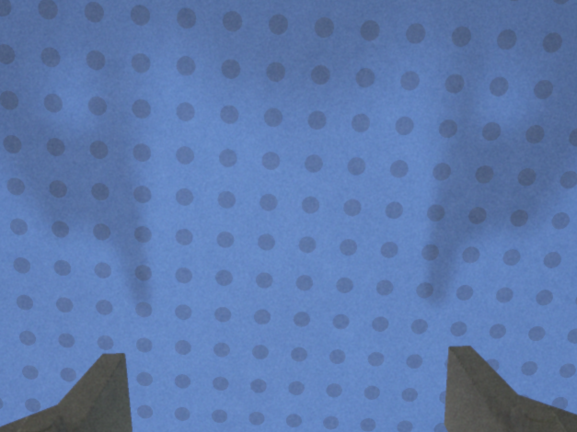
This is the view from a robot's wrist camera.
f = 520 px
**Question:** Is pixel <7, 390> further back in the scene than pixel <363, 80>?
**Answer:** Yes.

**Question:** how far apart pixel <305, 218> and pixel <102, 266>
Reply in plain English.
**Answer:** Approximately 5.6cm.

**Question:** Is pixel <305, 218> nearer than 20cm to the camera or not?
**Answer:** Yes.

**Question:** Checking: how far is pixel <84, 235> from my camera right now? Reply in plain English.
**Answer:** I'd say 13.7cm.

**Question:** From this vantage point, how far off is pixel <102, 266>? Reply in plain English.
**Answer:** 13.9cm from the camera.

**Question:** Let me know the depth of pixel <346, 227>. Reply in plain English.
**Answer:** Maybe 13.6cm.

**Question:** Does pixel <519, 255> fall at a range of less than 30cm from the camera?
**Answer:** Yes.

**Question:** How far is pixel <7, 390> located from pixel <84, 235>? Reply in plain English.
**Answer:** I'd say 5.4cm.

